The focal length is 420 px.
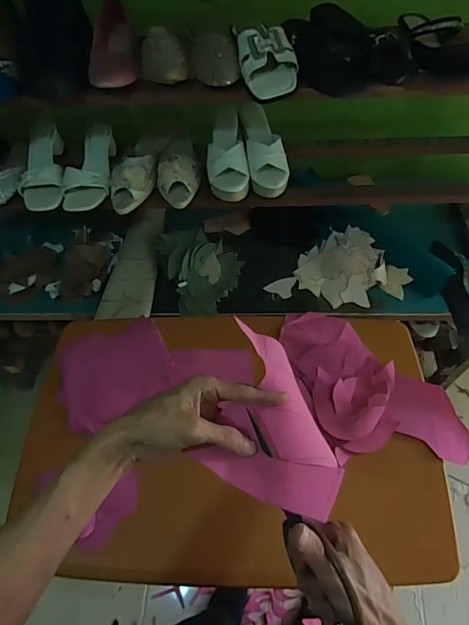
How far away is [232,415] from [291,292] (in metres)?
0.621

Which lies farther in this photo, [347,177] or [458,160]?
[347,177]

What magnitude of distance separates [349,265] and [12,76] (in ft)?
2.483

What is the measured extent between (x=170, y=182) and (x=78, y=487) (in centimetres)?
62.9

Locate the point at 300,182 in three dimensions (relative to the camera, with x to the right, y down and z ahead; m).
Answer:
(0.189, -0.369, 1.205)

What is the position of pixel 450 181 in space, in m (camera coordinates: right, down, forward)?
(0.560, -0.339, 1.096)

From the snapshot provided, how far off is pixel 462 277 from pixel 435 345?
415 mm

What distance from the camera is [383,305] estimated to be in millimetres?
1016

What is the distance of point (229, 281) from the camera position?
1036 mm

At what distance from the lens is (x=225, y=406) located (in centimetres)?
43.7

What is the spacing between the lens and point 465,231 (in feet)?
3.564

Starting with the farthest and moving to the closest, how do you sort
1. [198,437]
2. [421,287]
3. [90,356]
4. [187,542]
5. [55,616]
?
1. [55,616]
2. [421,287]
3. [90,356]
4. [187,542]
5. [198,437]

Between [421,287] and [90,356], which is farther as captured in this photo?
[421,287]

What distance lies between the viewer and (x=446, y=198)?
1.102 meters

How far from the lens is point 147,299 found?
0.988 metres

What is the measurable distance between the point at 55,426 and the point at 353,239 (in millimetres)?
762

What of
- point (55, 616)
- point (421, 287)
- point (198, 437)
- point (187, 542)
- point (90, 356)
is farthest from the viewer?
point (55, 616)

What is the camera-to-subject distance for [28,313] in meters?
1.046

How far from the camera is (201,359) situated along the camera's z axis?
0.859 m

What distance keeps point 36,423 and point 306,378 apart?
0.507 m

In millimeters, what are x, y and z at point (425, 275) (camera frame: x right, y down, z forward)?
(453, -88, 1005)

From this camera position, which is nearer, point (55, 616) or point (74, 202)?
point (74, 202)

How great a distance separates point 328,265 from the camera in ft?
3.369
